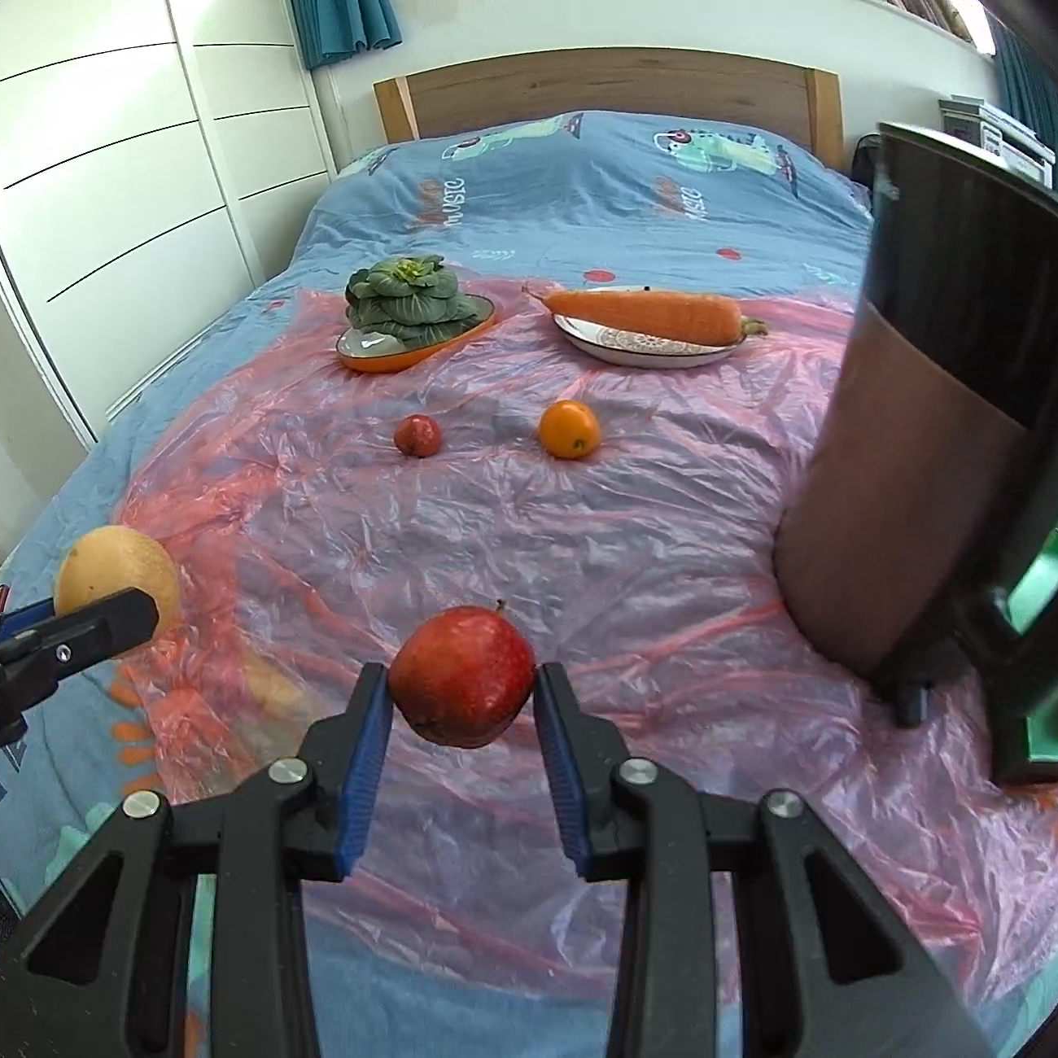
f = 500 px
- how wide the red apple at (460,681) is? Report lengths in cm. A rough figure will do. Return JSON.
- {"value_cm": 3}
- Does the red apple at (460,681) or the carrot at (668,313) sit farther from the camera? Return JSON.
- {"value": "carrot"}
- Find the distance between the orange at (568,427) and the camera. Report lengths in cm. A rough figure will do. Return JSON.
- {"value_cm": 31}
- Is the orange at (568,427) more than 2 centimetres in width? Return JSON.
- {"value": true}
